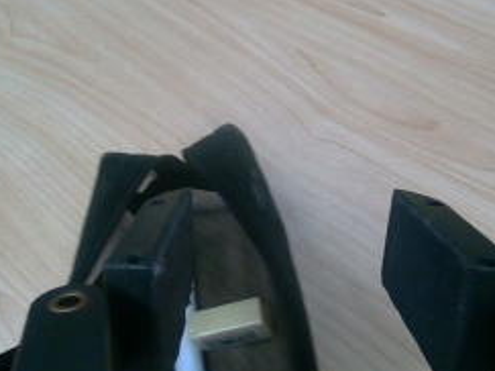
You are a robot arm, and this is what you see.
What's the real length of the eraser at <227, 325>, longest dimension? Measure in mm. About 33 mm.
